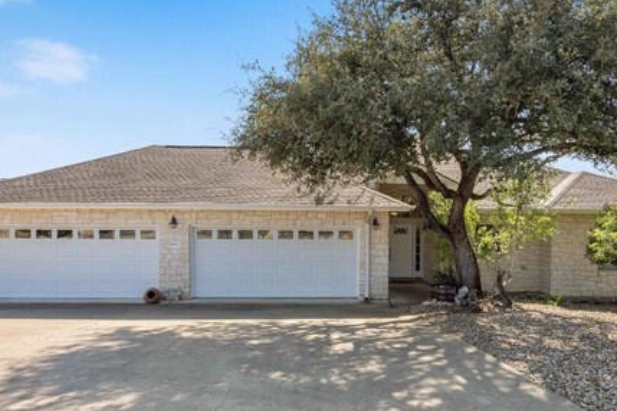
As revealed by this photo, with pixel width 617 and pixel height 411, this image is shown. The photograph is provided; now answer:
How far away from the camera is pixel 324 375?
6171 mm

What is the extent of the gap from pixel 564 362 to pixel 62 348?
306 inches

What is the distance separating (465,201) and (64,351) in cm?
873

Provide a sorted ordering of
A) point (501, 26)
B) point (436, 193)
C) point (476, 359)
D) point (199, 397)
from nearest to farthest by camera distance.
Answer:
point (199, 397) < point (476, 359) < point (501, 26) < point (436, 193)

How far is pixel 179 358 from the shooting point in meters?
7.20

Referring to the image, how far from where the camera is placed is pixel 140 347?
26.3 feet

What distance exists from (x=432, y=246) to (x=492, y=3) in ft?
31.9

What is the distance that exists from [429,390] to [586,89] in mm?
5501

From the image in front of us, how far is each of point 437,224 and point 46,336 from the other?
8.63m

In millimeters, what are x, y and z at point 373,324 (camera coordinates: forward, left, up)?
(9855, -1361, -2482)

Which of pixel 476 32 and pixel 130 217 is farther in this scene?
pixel 130 217

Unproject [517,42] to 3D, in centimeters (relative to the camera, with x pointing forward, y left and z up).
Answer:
(770, -339, 264)

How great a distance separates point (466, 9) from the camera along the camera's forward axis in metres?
8.87

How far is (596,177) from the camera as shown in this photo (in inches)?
651

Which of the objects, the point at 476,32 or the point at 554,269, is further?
the point at 554,269

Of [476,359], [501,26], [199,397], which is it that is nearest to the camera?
[199,397]

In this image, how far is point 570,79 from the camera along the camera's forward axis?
7.81m

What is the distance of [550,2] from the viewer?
7.99 meters

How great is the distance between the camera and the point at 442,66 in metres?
8.42

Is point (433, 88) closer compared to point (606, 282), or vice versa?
point (433, 88)

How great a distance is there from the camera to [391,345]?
7829mm

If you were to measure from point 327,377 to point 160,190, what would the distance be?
31.1 ft

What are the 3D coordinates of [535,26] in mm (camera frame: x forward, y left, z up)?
(7521, -3610, 2835)
